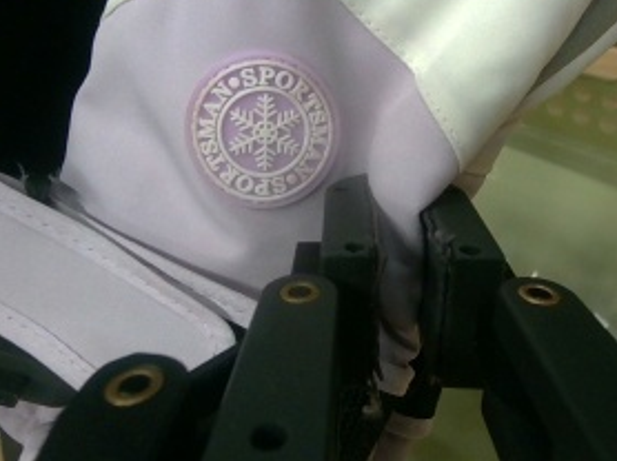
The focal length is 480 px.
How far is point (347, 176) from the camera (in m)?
0.104
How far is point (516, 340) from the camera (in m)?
0.065
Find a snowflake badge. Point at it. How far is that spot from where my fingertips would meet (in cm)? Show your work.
Where the fingertips would meet: pixel (381, 225), depth ~ 11.2 cm
Snowflake badge: pixel (263, 131), depth ~ 9.6 cm
Forward = object depth - fingertip depth = 9.6 - 11.2 = -1.6 cm
Right of the fingertips ~ -2.5 cm
Down from the fingertips ~ -1.9 cm
Total distance = sqrt(forward**2 + right**2 + down**2) = sqrt((-1.6)**2 + (-2.5)**2 + (-1.9)**2) = 3.5 cm
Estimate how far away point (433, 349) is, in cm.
8.4
